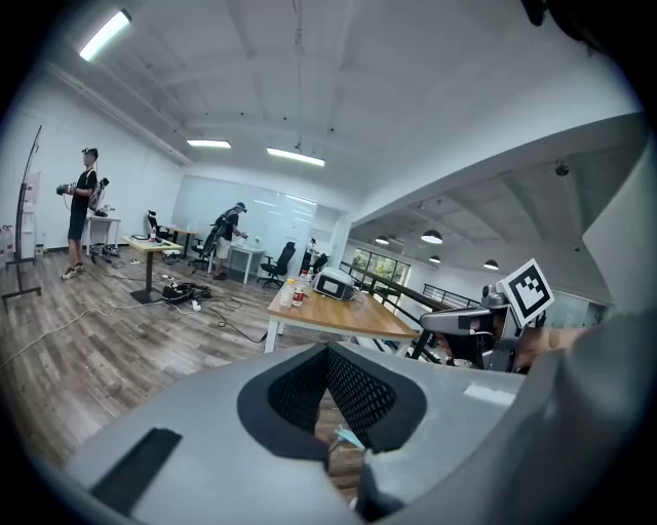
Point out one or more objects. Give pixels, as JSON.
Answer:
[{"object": "dustpan", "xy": [344, 438]}]

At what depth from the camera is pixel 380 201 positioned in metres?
2.677

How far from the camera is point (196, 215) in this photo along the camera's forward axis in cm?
355.2

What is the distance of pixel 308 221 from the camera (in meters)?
4.145

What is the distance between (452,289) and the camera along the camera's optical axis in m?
6.130

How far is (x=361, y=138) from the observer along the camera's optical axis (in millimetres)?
2790

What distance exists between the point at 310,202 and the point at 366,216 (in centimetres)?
170.0

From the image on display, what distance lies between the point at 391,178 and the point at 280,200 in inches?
113.95

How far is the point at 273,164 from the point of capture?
379.2 centimetres

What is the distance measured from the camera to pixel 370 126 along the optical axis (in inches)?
94.47

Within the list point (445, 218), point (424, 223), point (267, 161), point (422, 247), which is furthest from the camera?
point (422, 247)

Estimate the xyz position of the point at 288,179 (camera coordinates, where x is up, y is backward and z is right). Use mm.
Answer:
(2317, -3918, -1104)

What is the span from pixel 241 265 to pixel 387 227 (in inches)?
225.09

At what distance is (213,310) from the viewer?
175.5 cm

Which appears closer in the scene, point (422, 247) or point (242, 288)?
point (242, 288)

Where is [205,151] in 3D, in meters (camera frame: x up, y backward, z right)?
(3.490, -3.414, -3.812)

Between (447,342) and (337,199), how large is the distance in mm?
4352

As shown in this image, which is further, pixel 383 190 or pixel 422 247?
pixel 422 247
